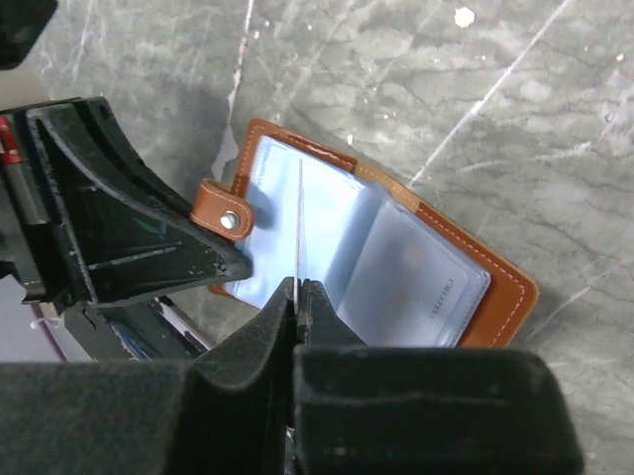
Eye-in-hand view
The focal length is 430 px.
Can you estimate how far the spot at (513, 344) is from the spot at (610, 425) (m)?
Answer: 0.041m
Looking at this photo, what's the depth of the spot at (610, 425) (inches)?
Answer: 6.0in
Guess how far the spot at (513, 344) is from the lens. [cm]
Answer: 17.0cm
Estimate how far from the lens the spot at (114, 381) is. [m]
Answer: 0.033m
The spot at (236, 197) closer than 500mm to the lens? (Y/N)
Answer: Y
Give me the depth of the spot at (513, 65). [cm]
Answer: 15.4cm
